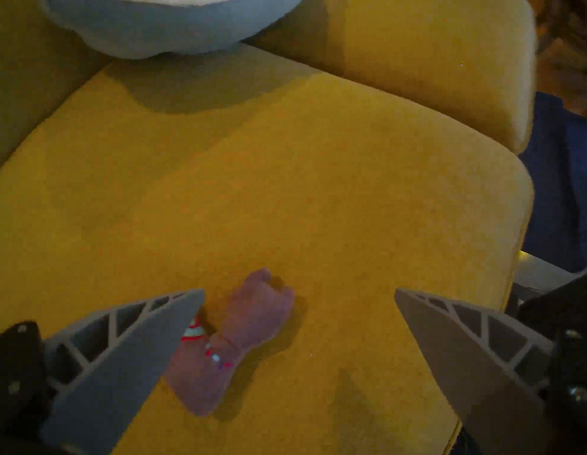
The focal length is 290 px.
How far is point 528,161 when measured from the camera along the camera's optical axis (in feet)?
3.424

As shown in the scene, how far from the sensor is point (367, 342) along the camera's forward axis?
0.783ft

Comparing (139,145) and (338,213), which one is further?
(139,145)

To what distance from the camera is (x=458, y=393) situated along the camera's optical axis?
0.073m

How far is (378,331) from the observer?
0.242 m

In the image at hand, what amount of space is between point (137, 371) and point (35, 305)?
300 mm

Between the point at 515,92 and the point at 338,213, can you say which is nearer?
the point at 338,213

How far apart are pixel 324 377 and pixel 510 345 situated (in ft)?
0.614

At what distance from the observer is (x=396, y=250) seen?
267mm

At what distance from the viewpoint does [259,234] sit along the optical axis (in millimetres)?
277

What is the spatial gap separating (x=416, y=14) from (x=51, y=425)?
626mm

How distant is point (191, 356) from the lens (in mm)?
202

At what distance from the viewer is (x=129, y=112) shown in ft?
1.174

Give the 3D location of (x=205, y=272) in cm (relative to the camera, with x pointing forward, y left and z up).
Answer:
(26.4, 8.0, -4.2)

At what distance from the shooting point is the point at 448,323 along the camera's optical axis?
0.266ft

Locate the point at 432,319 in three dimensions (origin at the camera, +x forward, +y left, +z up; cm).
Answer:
(8.9, -4.4, -3.0)

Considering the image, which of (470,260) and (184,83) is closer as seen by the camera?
(470,260)

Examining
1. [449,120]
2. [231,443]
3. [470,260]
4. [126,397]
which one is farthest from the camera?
[449,120]

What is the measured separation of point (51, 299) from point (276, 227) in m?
0.244

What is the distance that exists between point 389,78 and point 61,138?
482 mm

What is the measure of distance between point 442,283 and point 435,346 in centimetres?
19.6

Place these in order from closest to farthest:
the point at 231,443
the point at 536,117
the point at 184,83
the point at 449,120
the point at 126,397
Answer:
the point at 126,397
the point at 231,443
the point at 449,120
the point at 184,83
the point at 536,117

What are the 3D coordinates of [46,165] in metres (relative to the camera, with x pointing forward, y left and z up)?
(0.337, 0.326, 0.079)
